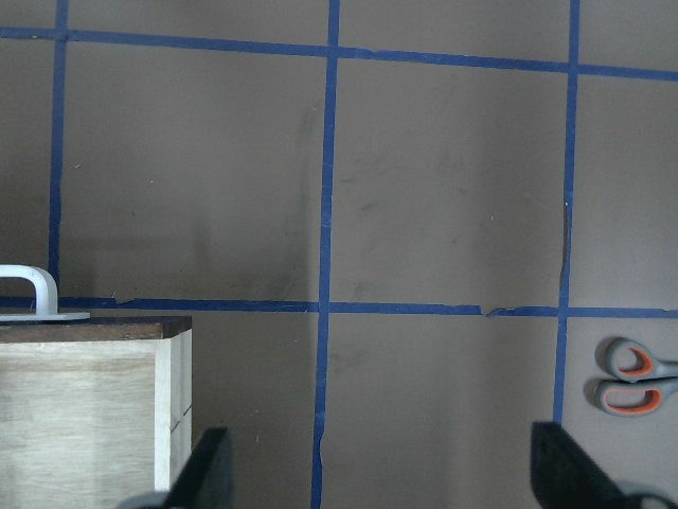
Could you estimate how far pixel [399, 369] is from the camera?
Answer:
About 18.7 in.
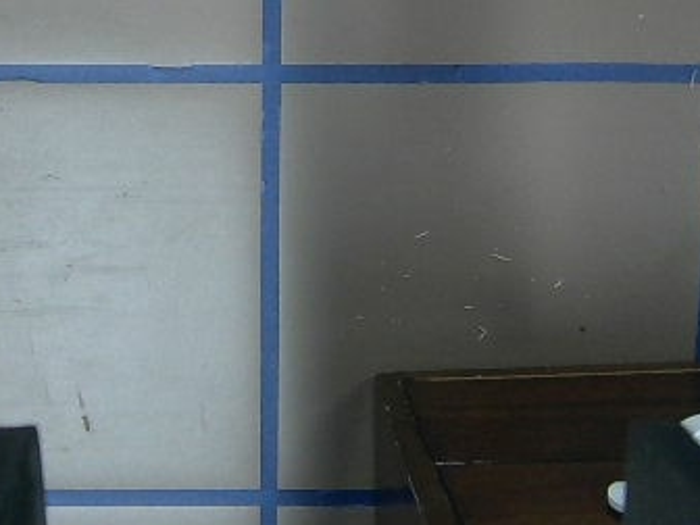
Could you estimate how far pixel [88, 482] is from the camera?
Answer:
About 21.5 in.
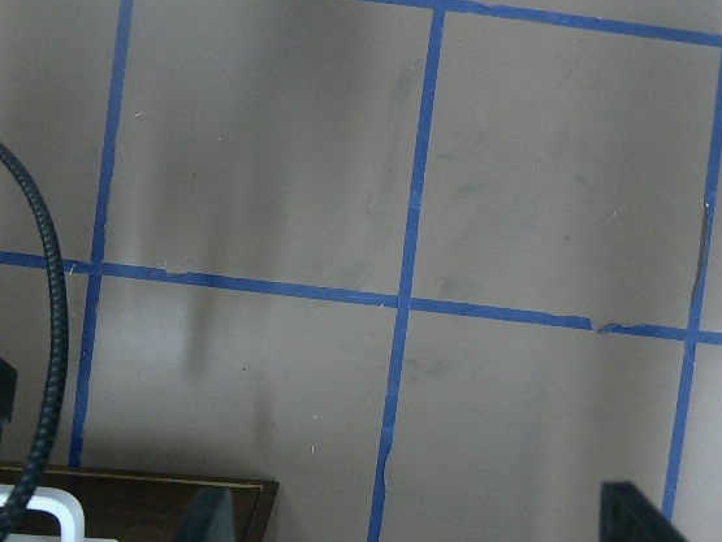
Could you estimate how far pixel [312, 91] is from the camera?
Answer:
About 18.8 in.
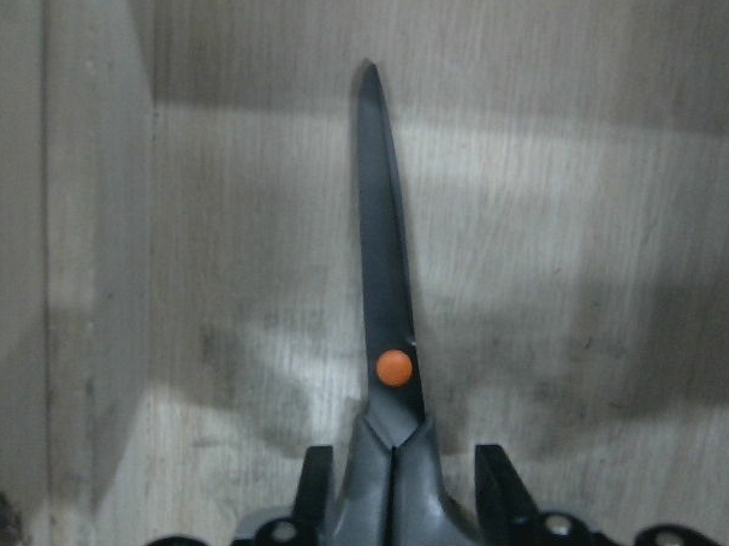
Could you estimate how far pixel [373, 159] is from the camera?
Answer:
About 5.9 in.
